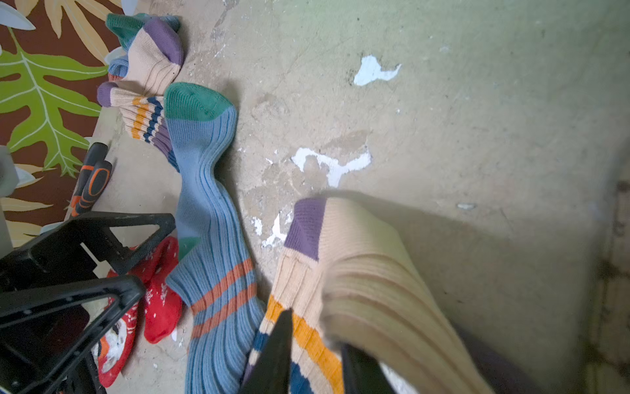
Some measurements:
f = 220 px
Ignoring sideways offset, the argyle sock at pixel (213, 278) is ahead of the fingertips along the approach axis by 7.2 cm.
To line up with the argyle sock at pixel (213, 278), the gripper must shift left.
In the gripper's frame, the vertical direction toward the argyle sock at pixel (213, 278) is down.
